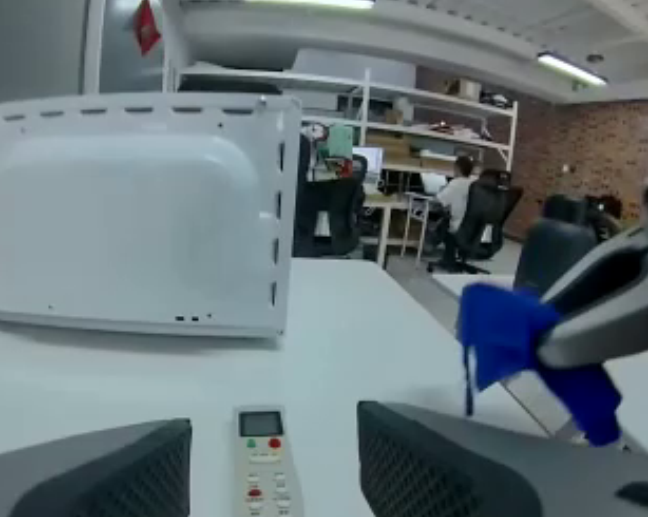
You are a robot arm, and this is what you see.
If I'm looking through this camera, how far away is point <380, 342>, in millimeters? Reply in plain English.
Close to 396 mm.
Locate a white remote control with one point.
<264, 490>
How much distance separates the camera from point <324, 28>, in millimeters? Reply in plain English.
About 3025 mm from the camera.
